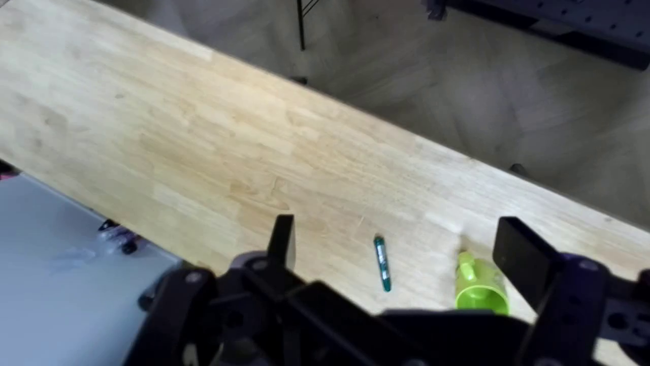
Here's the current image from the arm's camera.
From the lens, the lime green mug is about 0.601 metres away.
